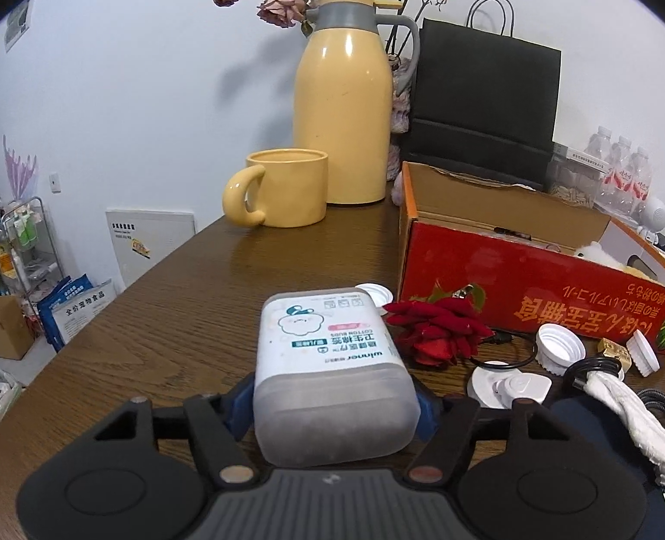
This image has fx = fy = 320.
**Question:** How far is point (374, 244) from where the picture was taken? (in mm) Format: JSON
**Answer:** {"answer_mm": 328}

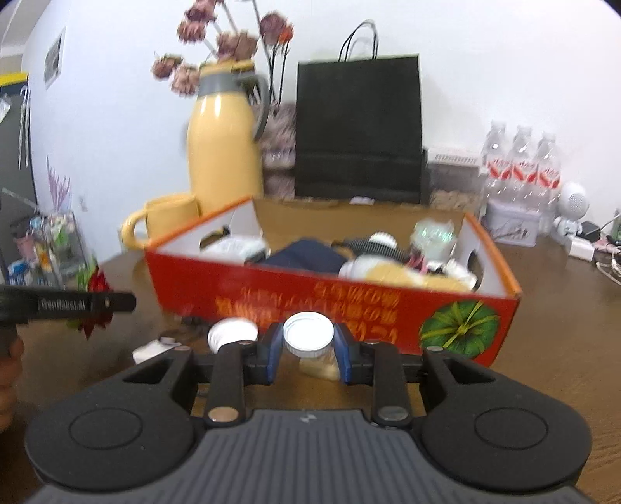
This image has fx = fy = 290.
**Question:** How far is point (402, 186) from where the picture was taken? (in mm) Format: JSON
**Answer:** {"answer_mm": 507}

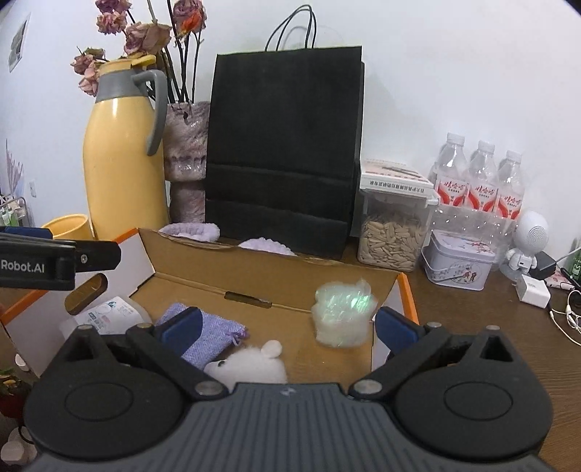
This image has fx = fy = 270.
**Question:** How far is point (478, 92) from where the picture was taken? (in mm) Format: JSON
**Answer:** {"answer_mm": 342}

